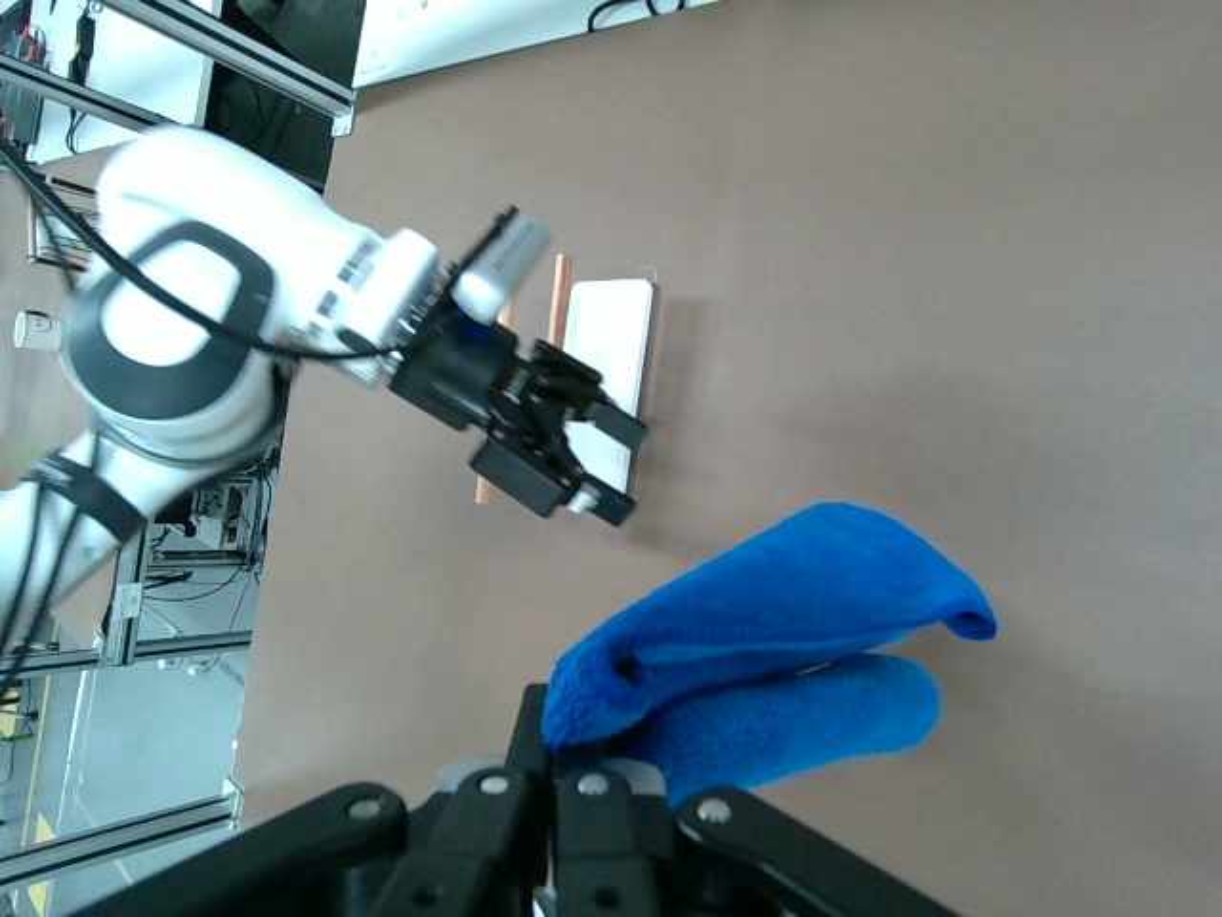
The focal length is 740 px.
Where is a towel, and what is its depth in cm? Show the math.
Location: (739, 677)
Edge pixels: (707, 562), (817, 765)
Size in pixels = √((817 − 707)² + (765 − 562)²) = 231 px
Physical size ≈ 5.4 cm
Distance from the camera = focal length × physical size ÷ size in pixels = 740 × 5.4 ÷ 231 = 17.3 cm
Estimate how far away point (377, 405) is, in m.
1.055
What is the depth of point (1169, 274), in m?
0.494
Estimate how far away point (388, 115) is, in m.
1.095
